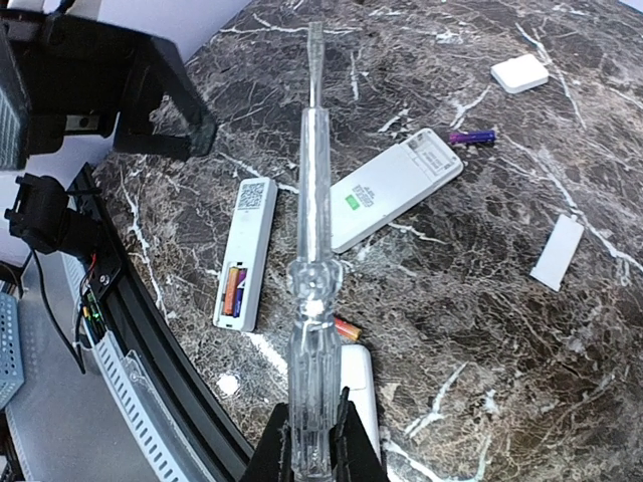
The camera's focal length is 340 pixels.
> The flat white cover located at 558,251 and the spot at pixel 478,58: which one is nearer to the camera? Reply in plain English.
Between the flat white cover located at 558,251 and the spot at pixel 478,58, the lens is nearest to the flat white cover located at 558,251.
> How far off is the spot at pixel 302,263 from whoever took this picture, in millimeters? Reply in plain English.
The spot at pixel 302,263 is at a depth of 79 mm.
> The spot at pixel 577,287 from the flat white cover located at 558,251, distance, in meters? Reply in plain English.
In the real scene, the spot at pixel 577,287 and the flat white cover located at 558,251 are separated by 0.033 m, point to point.
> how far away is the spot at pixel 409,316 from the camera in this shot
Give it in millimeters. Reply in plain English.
From the lens, the spot at pixel 409,316 is about 258 mm away.
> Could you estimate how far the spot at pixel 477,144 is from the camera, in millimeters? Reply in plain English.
Looking through the camera, the spot at pixel 477,144 is about 281 mm away.
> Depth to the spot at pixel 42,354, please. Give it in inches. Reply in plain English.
The z-distance from the camera to the spot at pixel 42,354 is 17.0 in.
